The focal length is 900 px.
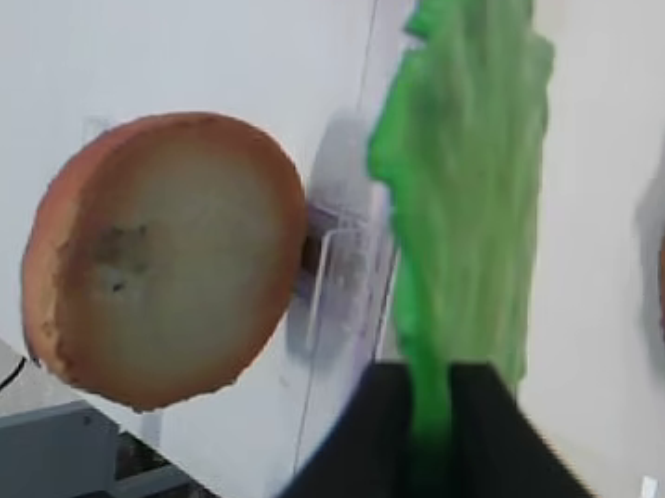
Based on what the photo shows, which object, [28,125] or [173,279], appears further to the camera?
[28,125]

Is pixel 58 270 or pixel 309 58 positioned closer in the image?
pixel 58 270

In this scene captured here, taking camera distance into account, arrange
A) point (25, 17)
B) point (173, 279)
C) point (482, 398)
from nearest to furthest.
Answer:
1. point (482, 398)
2. point (173, 279)
3. point (25, 17)

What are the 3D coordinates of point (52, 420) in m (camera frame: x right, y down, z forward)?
(-0.287, 0.178, 0.988)

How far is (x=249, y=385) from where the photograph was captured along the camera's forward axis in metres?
0.36

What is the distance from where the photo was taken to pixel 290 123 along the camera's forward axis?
0.33 meters

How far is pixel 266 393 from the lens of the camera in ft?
1.16

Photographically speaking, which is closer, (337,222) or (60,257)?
(60,257)

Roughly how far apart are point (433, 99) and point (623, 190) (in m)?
0.15

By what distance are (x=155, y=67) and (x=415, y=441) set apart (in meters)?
0.31

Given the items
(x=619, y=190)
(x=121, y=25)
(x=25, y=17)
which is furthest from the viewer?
(x=25, y=17)

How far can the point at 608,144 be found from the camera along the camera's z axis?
0.25 m

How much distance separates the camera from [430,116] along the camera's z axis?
0.11 meters

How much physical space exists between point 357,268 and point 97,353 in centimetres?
8.7

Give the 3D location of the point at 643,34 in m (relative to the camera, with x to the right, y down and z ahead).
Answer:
(0.084, -0.058, 0.237)

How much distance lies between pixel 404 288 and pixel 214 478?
0.29 m

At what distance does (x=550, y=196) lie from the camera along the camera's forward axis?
26.0 centimetres

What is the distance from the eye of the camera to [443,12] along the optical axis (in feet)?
0.38

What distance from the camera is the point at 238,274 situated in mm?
299

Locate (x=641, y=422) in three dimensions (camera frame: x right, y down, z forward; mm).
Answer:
(85, 48, 244)

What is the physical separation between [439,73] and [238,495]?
28.8 cm

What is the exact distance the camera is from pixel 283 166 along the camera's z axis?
30.2 cm

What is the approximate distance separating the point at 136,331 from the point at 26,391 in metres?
2.02
